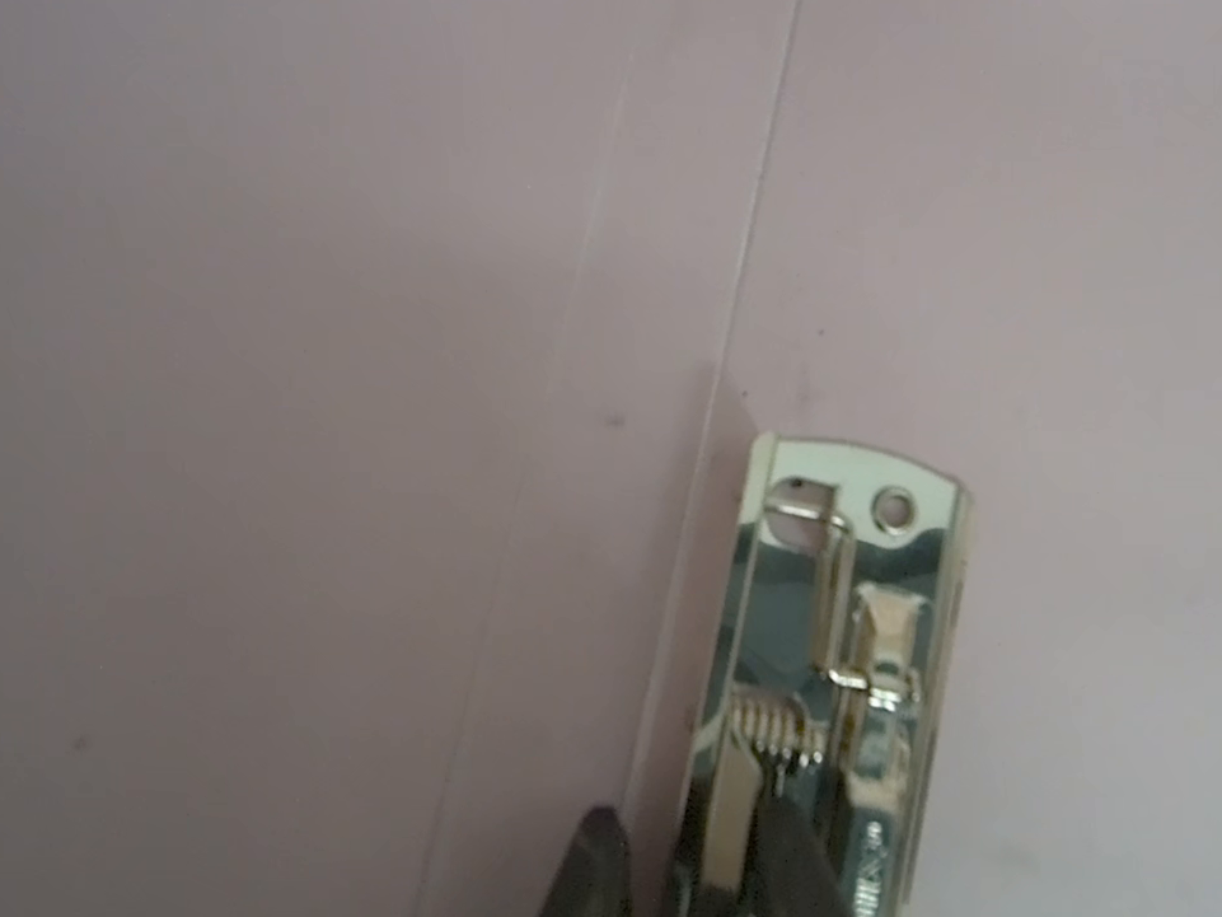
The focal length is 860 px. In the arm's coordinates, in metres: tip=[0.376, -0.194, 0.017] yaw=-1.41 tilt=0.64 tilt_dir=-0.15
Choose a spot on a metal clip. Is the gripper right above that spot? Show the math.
Metal clip: pixel (858, 584)
Spot straight below the gripper: (683, 860)
Offset right in the image ~ 0.022 m
Offset up in the image ~ 0.027 m
Image right, in the arm's axes = (cos(yaw), sin(yaw)) = (cos(-1.41), sin(-1.41)) = (0.160, -0.987)
Image up, in the arm's axes = (-sin(yaw), cos(yaw)) = (0.987, 0.160)
Move = offset right * image right + offset up * image up = 0.022 * (0.160, -0.987) + 0.027 * (0.987, 0.160) = (0.030, -0.017) m
New position = tip + move = (0.376, -0.194) + (0.030, -0.017) = (0.406, -0.211) m
Length of the move = sqrt(0.030**2 + (-0.017)**2) = 0.034 m
Lined up (within 0.02 m)? 0.034 >= 0.02, so no
